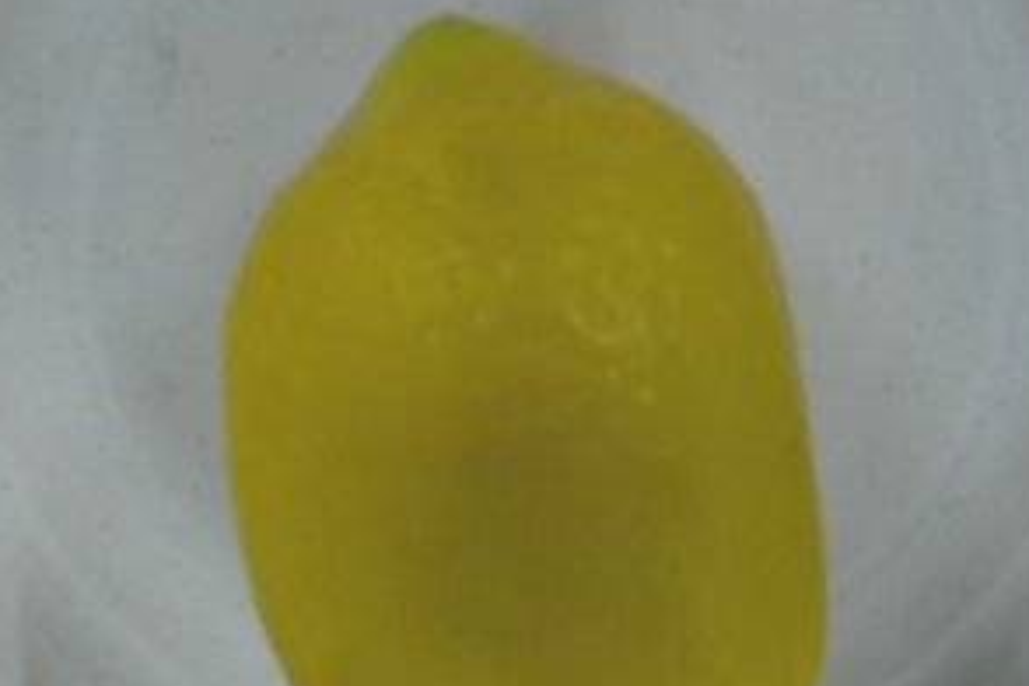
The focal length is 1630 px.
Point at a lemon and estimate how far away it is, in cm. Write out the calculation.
Pixel: (516, 428)
Edge pixels: (235, 502), (804, 421)
Apparent size = sqrt((804 - 235)^2 + (502 - 421)^2) = 575 px
Physical size: about 5.5 cm
Distance = focal length * physical size / apparent size = 1630 * 5.5 / 575 = 15.6 cm
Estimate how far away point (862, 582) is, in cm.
21.1
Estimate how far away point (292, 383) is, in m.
0.15
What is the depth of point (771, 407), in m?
0.15
